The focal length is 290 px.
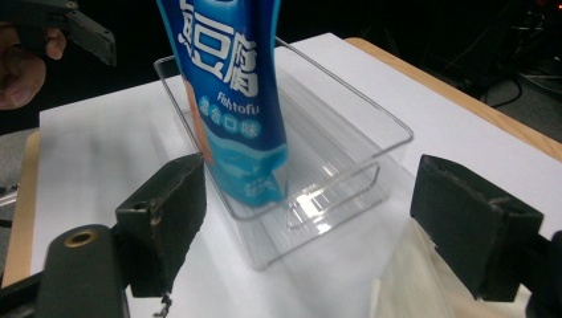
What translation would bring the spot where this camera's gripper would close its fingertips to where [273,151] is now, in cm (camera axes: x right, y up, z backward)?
(-1.4, 1.2, -10.2)

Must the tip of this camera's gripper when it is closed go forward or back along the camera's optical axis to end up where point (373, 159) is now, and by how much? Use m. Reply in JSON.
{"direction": "forward", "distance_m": 0.101}

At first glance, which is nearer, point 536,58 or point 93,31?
point 93,31

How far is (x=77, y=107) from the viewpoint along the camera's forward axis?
41.2 centimetres

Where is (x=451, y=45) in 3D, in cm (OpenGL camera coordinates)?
(81.6, 54.1, -136.7)

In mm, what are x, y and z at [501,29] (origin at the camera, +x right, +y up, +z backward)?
(932, 544, -1205)

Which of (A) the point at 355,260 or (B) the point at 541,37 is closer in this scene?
(A) the point at 355,260

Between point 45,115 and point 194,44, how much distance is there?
33.0 cm

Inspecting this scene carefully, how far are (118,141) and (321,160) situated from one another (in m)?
0.252

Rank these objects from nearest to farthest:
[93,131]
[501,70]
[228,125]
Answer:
[228,125] < [93,131] < [501,70]

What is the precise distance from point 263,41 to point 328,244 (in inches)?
6.76

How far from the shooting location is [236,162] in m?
0.227

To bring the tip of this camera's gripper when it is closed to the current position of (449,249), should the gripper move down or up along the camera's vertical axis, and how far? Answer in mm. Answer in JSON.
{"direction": "down", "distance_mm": 19}

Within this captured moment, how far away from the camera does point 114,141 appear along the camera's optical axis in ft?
1.178

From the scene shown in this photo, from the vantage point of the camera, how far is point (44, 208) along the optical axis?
0.290 m

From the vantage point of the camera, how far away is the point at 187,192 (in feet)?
0.267

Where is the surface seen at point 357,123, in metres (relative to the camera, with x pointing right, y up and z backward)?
(0.097, 0.044, -0.366)

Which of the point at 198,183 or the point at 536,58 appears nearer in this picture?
the point at 198,183

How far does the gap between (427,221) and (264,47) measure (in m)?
0.127

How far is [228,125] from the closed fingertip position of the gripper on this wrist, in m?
0.107

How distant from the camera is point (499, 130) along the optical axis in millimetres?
344

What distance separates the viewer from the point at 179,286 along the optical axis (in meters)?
0.229

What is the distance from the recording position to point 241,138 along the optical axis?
0.676 ft

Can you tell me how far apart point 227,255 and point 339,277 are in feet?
0.313

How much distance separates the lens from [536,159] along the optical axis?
309mm

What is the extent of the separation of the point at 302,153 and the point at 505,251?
26.8cm

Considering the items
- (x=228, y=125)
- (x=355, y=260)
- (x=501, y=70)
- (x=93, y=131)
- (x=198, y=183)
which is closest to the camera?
(x=198, y=183)
